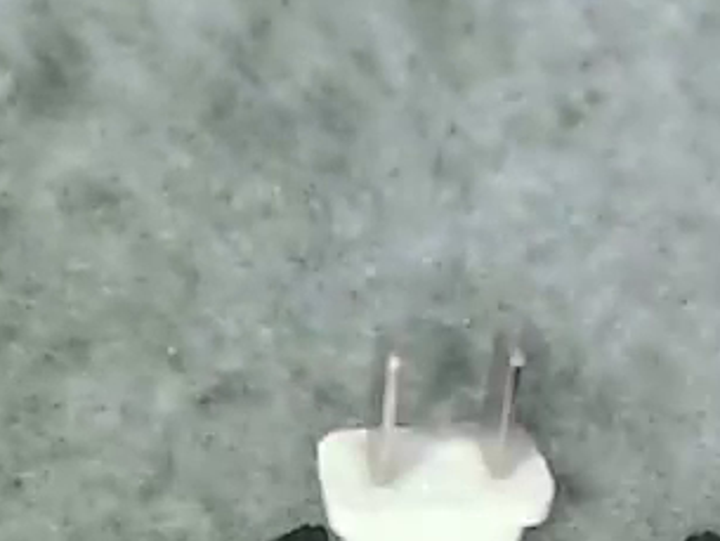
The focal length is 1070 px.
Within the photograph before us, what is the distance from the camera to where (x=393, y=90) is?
0.379ft

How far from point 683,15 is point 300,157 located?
4.2 cm

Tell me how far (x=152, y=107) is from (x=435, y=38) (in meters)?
0.03

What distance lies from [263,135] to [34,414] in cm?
4.8

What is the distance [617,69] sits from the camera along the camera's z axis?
112 millimetres

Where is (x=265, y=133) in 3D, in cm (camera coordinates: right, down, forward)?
(-1.0, -1.5, 11.9)

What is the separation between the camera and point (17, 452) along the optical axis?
5.45 inches

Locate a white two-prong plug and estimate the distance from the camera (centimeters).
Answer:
(430,520), 12.4 centimeters

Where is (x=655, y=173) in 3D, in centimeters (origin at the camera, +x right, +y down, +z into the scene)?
(3.2, -1.0, 11.5)

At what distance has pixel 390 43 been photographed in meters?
0.11

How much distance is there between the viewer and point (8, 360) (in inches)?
5.25

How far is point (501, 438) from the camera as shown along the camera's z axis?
127mm

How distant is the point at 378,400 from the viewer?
13.0 cm

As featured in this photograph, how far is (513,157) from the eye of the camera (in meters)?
0.12
